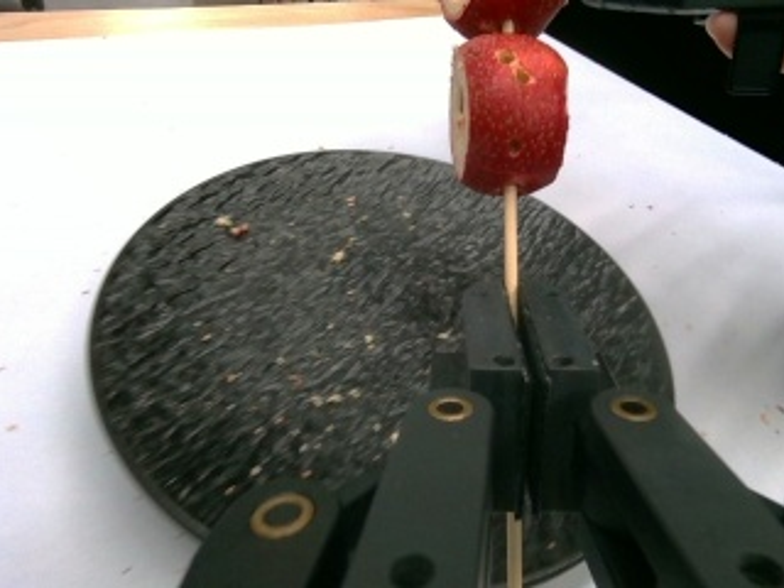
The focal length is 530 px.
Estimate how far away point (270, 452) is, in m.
0.156
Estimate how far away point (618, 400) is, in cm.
7.3
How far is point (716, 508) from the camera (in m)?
0.053
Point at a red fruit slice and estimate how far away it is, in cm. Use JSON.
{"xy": [508, 104], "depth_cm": 9.4}
